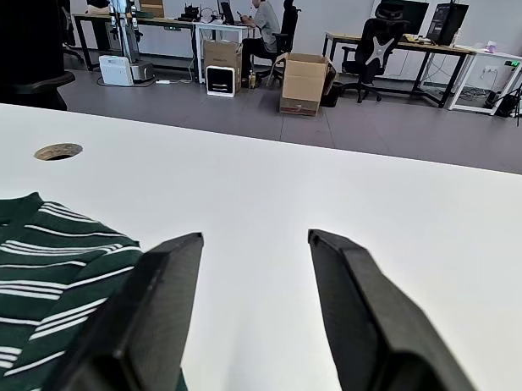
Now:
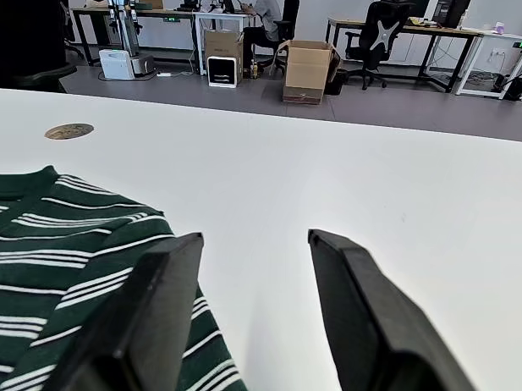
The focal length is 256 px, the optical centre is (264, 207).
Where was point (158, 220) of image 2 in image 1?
[132, 251]
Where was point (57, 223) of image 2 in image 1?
[38, 250]
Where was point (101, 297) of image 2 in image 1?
[74, 327]
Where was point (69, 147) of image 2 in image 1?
[57, 170]
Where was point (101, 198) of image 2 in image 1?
[81, 226]
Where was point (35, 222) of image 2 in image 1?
[17, 249]
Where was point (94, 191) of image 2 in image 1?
[75, 218]
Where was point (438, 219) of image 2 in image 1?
[403, 251]
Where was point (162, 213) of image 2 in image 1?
[137, 243]
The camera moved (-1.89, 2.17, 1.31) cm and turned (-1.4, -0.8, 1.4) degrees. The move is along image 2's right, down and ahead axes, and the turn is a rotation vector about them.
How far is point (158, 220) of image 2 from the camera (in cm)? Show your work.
Match in image 1: (132, 251)
Lens distortion: small
Corrected for the turn = (132, 251) rotated by (1.4, 0.8, -1.4) degrees = (138, 247)
Disparity in y = 247 − 220 = 27 px
Pixels from centre = 247 − 207 = 40 px
Depth = (focal length × move down − pixels from centre × move ahead) ÷ disparity = (256 × 2.17 − 40 × 1.31) ÷ 27 = (555.52 − 52.4) ÷ 27 = 503.12 ÷ 27 = 18.6 cm
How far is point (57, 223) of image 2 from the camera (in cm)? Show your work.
Match in image 1: (38, 250)
Lens distortion: small
Corrected for the turn = (38, 250) rotated by (1.4, 0.8, -1.4) degrees = (46, 248)
Disparity in y = 248 − 223 = 25 px
Pixels from centre = 248 − 207 = 41 px
Depth = (focal length × move down − pixels from centre × move ahead) ÷ disparity = (256 × 2.17 − 41 × 1.31) ÷ 25 = (555.52 − 53.71) ÷ 25 = 501.81 ÷ 25 = 20.1 cm
